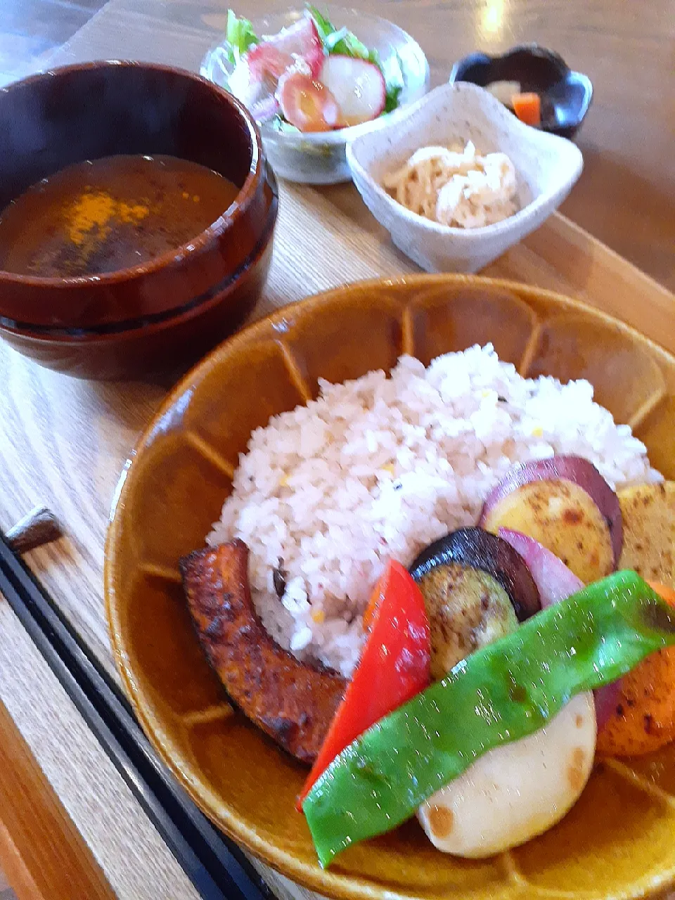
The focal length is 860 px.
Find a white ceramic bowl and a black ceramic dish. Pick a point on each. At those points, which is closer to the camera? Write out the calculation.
White ceramic bowl: pixel (488, 134), depth ~ 41.5 cm
Black ceramic dish: pixel (536, 80), depth ~ 47.2 cm
Comparison: 41.5 < 47.2
Closer: white ceramic bowl
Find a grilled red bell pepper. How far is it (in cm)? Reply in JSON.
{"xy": [381, 665], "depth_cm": 26.7}
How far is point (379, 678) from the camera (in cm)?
26.7
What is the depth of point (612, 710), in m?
0.274
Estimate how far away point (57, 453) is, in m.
0.355
